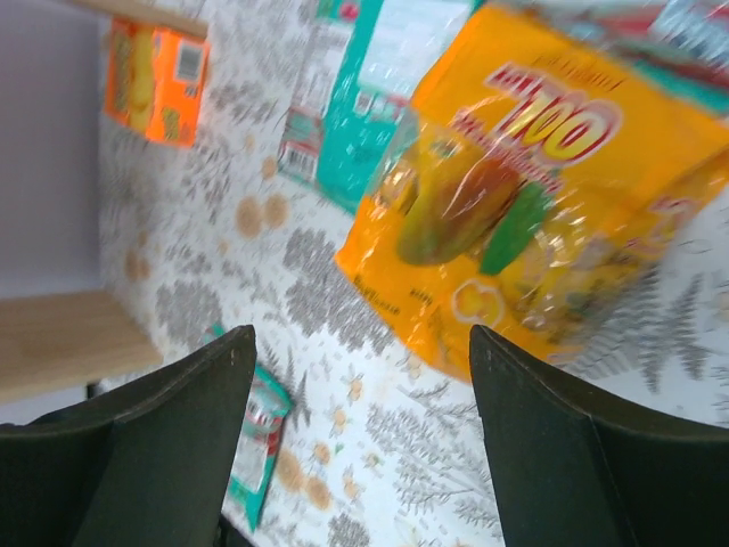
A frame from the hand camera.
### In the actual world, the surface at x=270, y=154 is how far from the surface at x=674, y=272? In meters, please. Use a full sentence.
The surface at x=674, y=272 lies at a distance from the surface at x=270, y=154 of about 0.311 m.

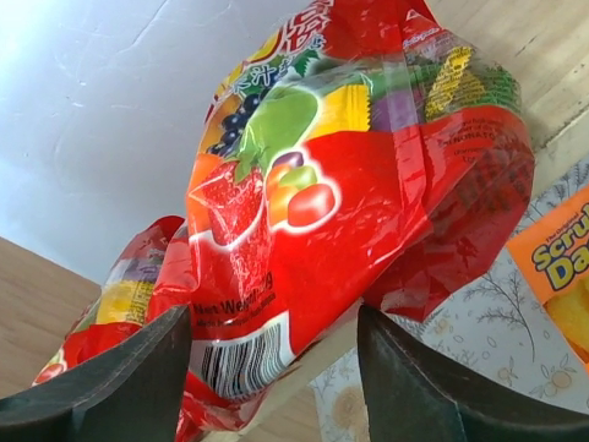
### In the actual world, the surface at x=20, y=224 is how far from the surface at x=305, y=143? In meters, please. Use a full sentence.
The surface at x=305, y=143 lies at a distance from the surface at x=20, y=224 of about 0.437 m.

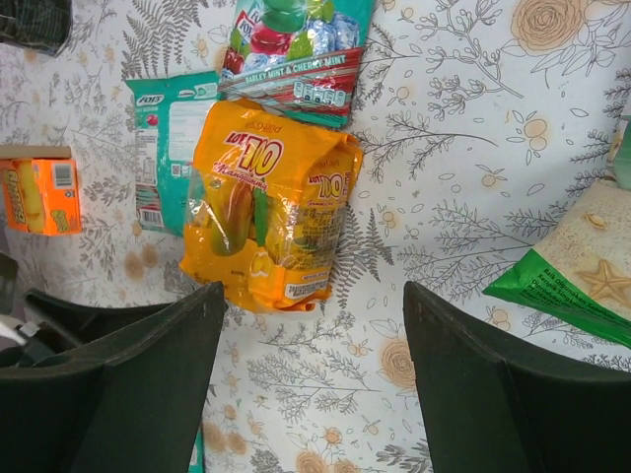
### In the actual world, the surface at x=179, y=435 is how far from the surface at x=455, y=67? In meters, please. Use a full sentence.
The surface at x=455, y=67 lies at a distance from the surface at x=179, y=435 of about 0.271 m.

